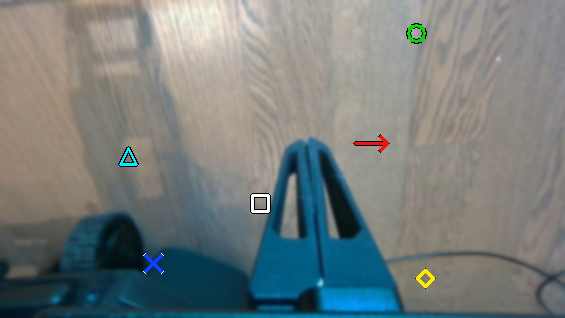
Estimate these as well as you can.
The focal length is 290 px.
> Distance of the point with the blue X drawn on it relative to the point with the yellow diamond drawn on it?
Approximately 54.4 centimeters.
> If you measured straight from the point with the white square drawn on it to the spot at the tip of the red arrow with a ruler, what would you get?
Approximately 24.8 centimeters.
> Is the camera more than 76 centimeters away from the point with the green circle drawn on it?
No.
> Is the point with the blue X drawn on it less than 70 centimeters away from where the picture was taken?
Yes.
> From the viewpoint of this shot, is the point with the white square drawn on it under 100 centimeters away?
Yes.
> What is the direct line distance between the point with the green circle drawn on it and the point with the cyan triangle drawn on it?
Approximately 49.6 centimeters.
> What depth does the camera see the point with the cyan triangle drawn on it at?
Approximately 48.8 centimeters.
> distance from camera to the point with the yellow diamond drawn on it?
Approximately 60.3 centimeters.
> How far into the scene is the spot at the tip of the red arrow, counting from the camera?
Approximately 47.2 centimeters.
